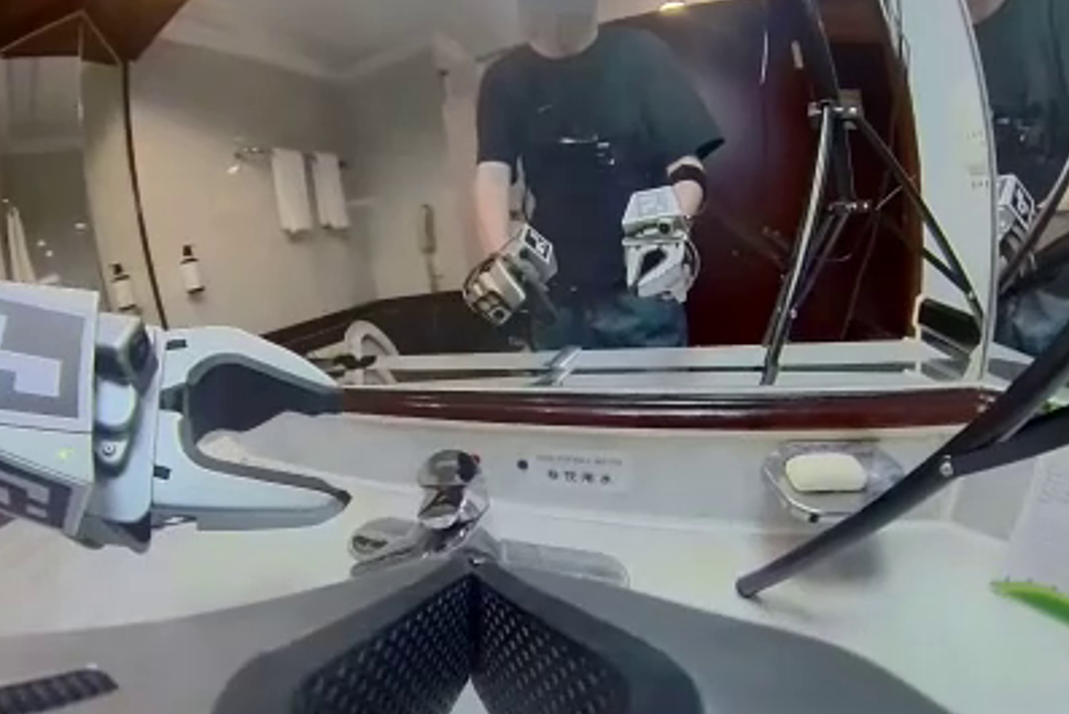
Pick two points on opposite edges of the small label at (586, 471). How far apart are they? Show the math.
Physical size ≈ 10.0 cm
Opposite edges: (526, 471), (628, 471)
Size in pixels = 628 - 526 = 102 px
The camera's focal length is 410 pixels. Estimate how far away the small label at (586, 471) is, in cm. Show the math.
Depth = focal length * physical size / size in pixels = 410 * 10.0 / 102 = 40.2 cm
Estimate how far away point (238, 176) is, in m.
1.45
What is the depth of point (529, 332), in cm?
101.3
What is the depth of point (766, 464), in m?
0.28
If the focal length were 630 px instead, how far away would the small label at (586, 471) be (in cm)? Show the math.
Depth = focal length * physical size / size in pixels = 630 * 10.0 / 102 = 61.8 cm
